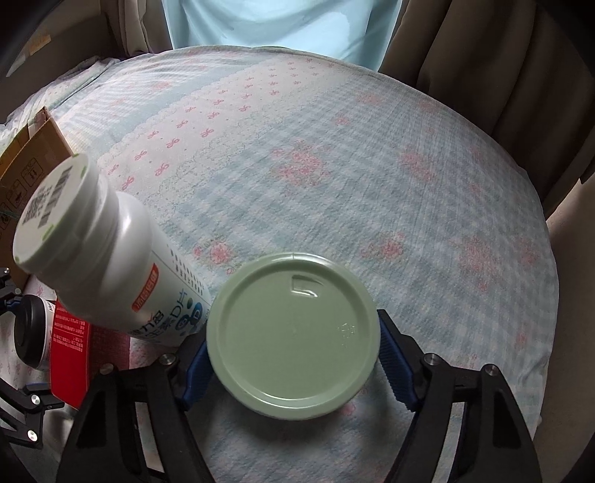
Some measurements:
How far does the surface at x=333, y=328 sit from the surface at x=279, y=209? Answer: I get 0.092 m.
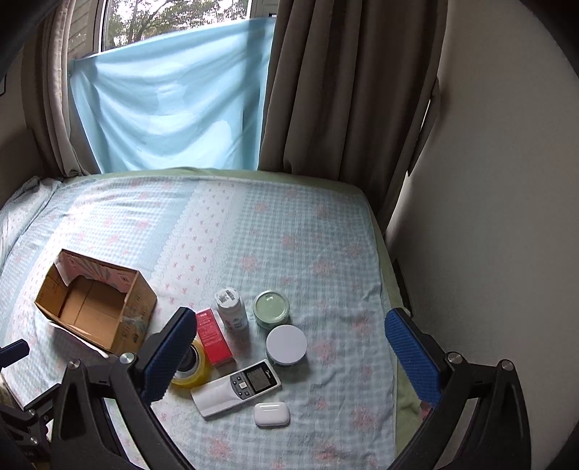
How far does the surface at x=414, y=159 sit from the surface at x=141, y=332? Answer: I get 0.902 m.
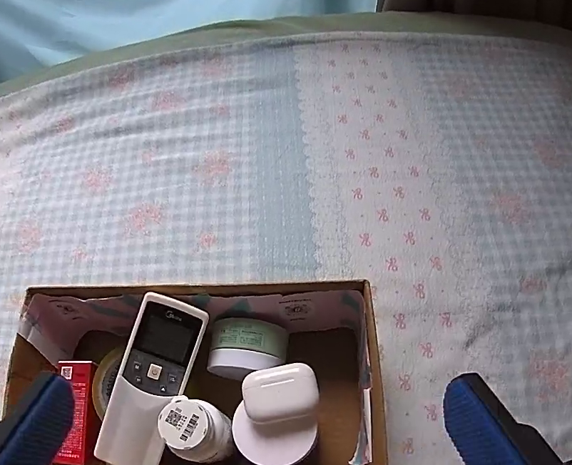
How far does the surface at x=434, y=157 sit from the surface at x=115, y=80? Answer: I get 0.498 m.
